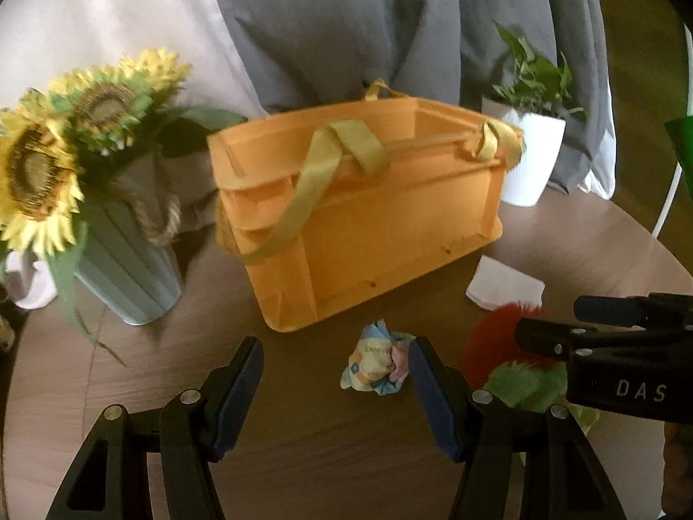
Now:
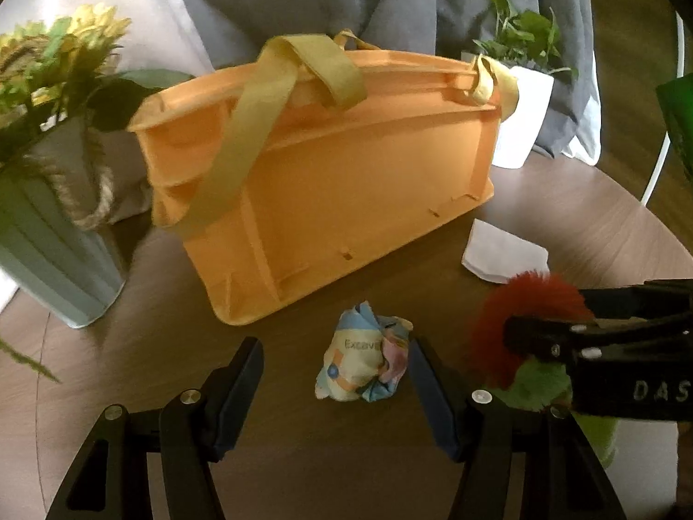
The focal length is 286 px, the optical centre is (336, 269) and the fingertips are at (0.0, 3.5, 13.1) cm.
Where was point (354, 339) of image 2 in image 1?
[371, 345]
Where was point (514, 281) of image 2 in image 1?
[499, 309]
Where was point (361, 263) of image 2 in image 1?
[384, 290]
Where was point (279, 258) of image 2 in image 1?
[320, 283]
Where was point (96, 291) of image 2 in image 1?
[158, 296]
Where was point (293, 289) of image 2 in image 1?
[329, 307]
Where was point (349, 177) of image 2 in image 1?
[377, 224]
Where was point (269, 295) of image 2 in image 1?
[310, 310]
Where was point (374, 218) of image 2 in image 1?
[396, 255]
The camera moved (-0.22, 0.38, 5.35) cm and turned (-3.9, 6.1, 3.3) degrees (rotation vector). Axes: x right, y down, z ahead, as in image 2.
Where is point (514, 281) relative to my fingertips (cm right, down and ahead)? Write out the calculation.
Same point in image 1: (499, 309)
Lens distortion: large, but it mostly cancels out here
Without the rotation = (499, 309) rotated by (3.9, -6.1, -3.3) degrees = (461, 280)
Disparity in x = 461 − 514 = -53 px
Pixels from centre = 461 − 336 = 125 px
Depth = (focal length × move right − pixels from centre × move ahead) ÷ disparity = (286 × (-0.22) − 125 × 5.35) ÷ (-53) = (-62.92 − 668.75) ÷ (-53) = -731.67 ÷ (-53) = 13.8 cm
Right of the camera ≈ 10.0 cm
Down from the camera ≈ 0.7 cm
From the fingertips = (right, down, depth) − fingertips = (10.0, 0.7, 13.8) − (0.0, 3.5, 13.1) = (10.0, -2.8, 0.7) cm
Between the fingers? no
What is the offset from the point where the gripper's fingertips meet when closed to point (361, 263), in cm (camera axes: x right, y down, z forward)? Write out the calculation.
Same point in image 1: (384, 290)
Lens distortion: small
Without the rotation = (384, 290) rotated by (3.9, -6.1, -3.3) degrees = (354, 268)
Disparity in x = 354 − 361 = -7 px, too small to triangulate
Estimated depth ≈ 20.1 cm
Right of the camera = (x − centre x) × depth ÷ focal length = (361 − 336) × 20.1 ÷ 286 = 1.8 cm
Down from the camera = (y − centre y) × depth ÷ focal length = (263 − 269) × 20.1 ÷ 286 = -0.4 cm
From the fingertips = (right, down, depth) − fingertips = (1.8, -0.4, 20.1) − (0.0, 3.5, 13.1) = (1.8, -3.9, 7.0) cm
Between the fingers? no
